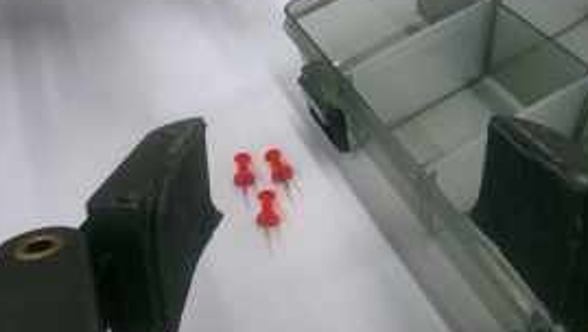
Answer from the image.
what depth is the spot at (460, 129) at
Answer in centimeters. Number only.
18.9

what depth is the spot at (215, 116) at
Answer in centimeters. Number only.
22.5

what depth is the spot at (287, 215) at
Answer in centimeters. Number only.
18.6

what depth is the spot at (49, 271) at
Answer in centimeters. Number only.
6.6

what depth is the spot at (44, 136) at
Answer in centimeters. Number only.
24.7

